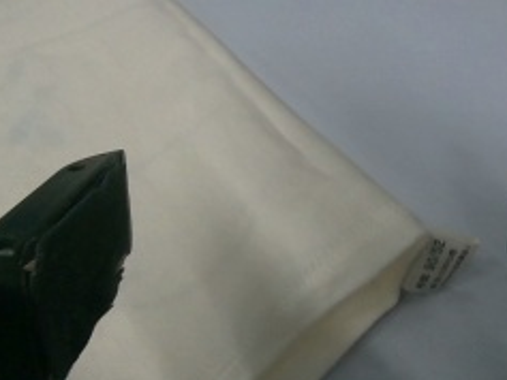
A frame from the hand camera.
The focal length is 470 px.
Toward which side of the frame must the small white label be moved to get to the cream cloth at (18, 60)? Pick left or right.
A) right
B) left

B

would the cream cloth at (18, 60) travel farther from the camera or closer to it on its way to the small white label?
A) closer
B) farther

A

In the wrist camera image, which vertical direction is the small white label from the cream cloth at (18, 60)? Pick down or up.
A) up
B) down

B

